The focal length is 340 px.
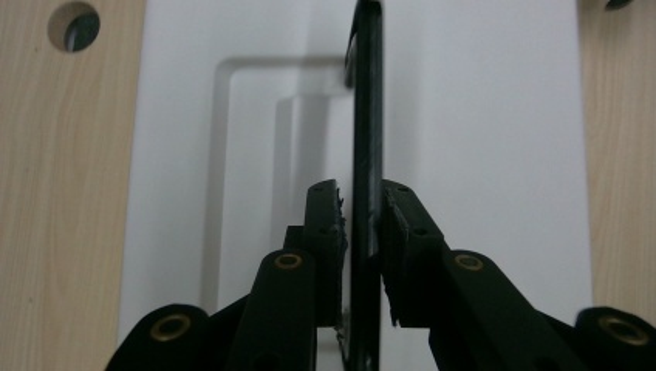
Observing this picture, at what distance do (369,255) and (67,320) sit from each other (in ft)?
1.015

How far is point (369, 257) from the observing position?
8.9cm

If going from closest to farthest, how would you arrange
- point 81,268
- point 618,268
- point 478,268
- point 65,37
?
1. point 478,268
2. point 618,268
3. point 81,268
4. point 65,37

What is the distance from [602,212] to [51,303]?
0.452 meters

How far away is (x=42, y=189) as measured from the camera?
290 mm

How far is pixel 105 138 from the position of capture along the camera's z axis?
291 millimetres

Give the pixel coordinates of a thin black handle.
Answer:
[367, 116]

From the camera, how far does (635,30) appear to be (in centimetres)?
27.0

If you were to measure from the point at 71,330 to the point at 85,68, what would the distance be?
0.226 metres

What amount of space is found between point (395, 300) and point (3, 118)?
1.269 ft

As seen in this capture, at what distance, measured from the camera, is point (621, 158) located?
261 millimetres

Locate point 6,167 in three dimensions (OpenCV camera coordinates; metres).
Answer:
(-0.283, -0.016, 0.294)

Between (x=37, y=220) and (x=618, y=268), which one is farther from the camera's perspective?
(x=37, y=220)

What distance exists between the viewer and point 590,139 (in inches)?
10.40

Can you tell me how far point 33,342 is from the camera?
27.7 centimetres

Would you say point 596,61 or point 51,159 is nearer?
point 596,61

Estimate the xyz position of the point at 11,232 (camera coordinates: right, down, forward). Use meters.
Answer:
(-0.273, 0.040, 0.288)

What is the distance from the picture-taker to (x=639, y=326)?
56mm
